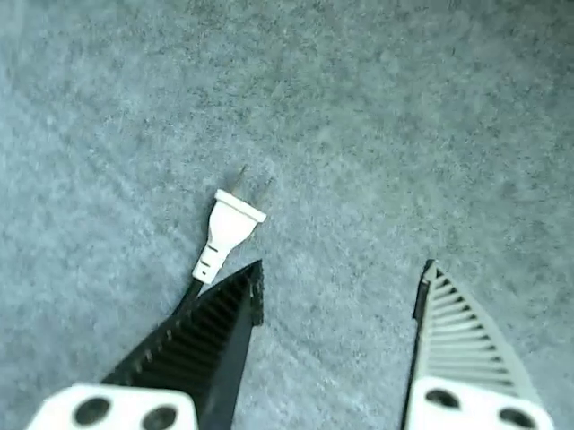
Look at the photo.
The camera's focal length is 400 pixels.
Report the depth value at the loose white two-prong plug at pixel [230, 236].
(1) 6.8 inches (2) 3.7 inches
(1)
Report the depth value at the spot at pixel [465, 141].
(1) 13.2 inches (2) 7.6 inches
(2)
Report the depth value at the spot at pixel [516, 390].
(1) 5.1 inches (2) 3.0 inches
(2)
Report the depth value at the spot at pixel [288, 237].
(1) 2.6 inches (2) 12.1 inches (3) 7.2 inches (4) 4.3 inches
(3)
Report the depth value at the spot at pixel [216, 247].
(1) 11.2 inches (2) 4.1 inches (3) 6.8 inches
(3)
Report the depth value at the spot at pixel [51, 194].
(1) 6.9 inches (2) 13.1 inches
(1)
